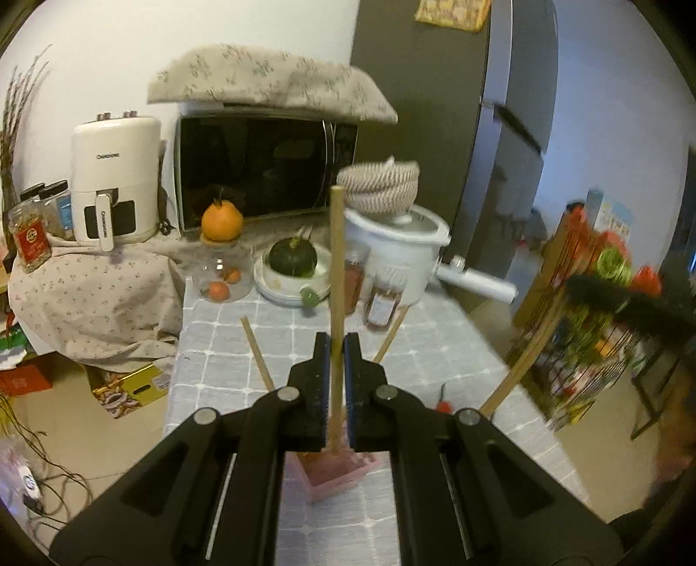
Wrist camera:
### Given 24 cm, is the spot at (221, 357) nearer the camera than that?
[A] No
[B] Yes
[A] No

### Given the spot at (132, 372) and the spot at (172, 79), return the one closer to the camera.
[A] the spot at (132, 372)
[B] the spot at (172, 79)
[B] the spot at (172, 79)

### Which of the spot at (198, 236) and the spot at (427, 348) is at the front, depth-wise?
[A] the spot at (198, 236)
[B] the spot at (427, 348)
[B] the spot at (427, 348)

